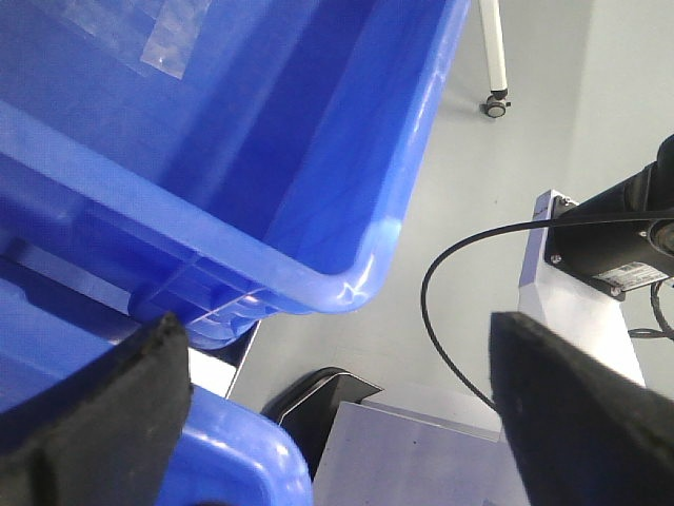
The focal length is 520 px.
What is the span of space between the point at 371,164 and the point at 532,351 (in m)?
0.17

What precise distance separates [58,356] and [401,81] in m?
0.21

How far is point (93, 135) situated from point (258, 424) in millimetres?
242

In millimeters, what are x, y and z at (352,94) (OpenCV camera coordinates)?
(10, -98, 373)

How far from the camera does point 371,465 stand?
81.5 centimetres

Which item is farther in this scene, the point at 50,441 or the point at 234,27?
the point at 234,27

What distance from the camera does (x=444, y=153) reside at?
5.211ft

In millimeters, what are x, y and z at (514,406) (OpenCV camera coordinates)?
(34, 34, 101)

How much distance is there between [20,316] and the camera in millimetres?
146

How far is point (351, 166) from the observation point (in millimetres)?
281

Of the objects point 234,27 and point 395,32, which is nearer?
point 395,32

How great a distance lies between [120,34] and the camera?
363 mm

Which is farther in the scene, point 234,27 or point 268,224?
point 234,27

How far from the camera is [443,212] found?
1504 millimetres

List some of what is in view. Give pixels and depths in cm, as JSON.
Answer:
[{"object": "small pale label", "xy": [634, 276], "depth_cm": 47.1}]

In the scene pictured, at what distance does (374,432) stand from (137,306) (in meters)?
0.64

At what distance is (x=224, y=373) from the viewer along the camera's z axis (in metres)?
0.31

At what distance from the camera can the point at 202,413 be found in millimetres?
162
